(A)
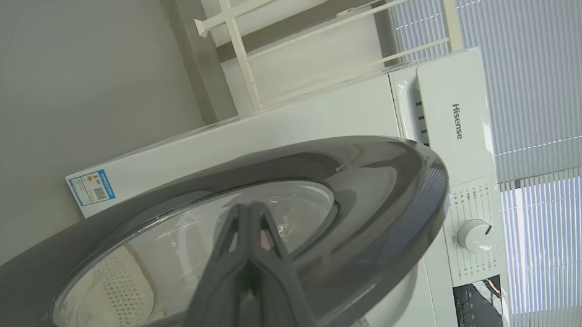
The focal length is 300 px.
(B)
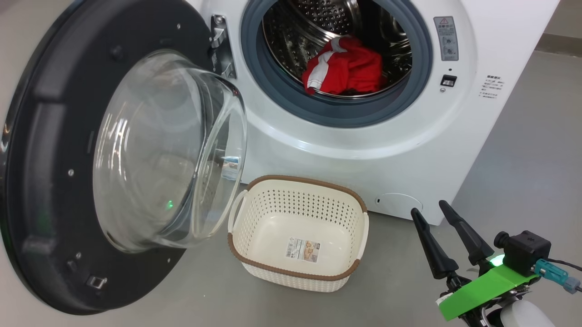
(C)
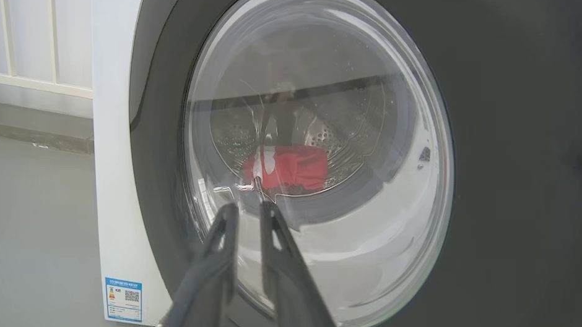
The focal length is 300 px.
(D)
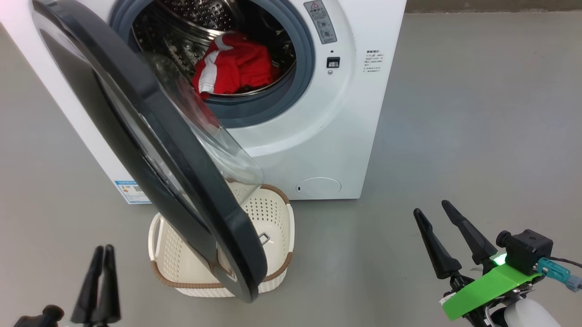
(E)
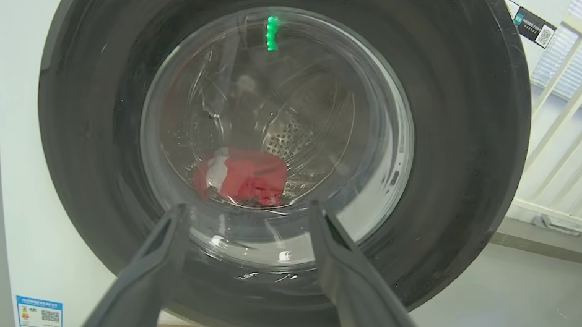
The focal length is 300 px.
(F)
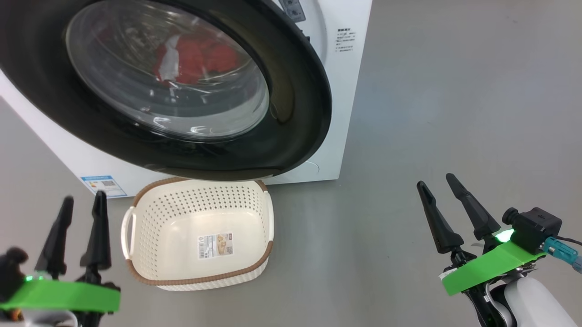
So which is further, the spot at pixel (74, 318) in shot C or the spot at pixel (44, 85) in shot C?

the spot at pixel (44, 85) in shot C

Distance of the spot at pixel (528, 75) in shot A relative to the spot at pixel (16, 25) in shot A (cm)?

171.6 centimeters

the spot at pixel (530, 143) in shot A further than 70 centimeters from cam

yes

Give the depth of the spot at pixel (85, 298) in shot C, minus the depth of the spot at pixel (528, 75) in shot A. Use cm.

-70.4 centimeters

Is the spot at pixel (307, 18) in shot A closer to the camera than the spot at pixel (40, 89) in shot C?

no

